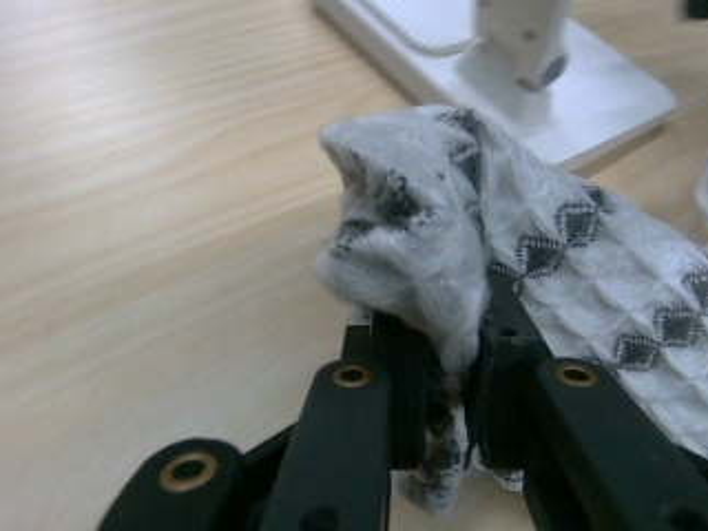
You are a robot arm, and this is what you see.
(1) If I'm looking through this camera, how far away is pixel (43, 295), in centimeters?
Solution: Roughly 14.9 centimeters.
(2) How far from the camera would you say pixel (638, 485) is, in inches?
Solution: Roughly 1.8 inches.
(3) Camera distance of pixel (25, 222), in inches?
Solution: Roughly 6.4 inches.
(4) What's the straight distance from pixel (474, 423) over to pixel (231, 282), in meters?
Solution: Roughly 0.101 meters.
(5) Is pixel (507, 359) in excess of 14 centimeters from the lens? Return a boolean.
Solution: False
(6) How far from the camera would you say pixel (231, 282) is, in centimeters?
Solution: Roughly 15.7 centimeters.
